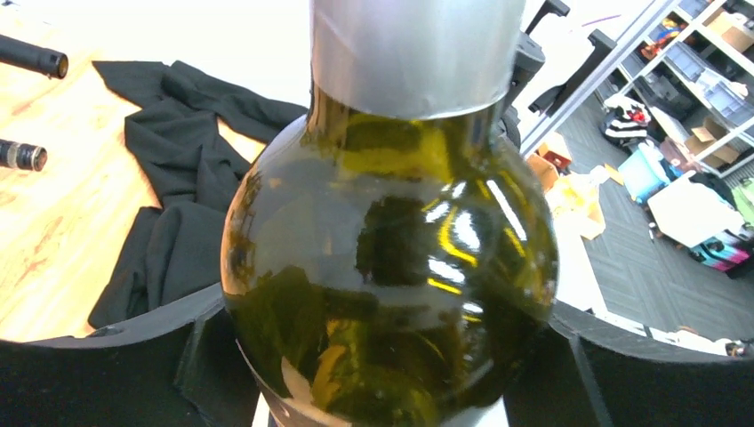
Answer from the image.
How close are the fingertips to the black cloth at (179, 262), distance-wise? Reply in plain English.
The separation between the fingertips and the black cloth at (179, 262) measures 14 inches.
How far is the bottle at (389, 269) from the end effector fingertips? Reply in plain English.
The bottle at (389, 269) sits 3 inches from the gripper's fingertips.
